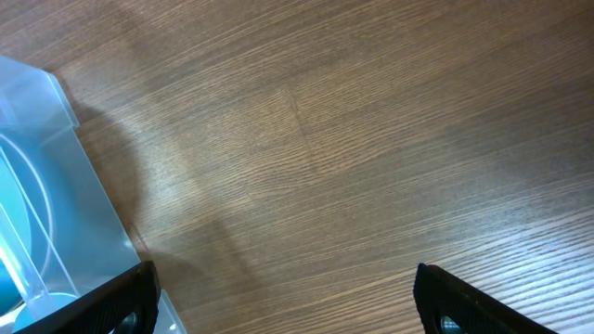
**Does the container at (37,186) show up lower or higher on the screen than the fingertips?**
Higher

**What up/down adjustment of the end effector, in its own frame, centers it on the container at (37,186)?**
Down 5.4 centimetres

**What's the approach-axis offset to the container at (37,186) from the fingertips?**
About 15.8 centimetres

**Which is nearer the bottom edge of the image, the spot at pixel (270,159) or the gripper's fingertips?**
The gripper's fingertips

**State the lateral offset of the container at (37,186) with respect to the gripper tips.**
Left 22.7 centimetres

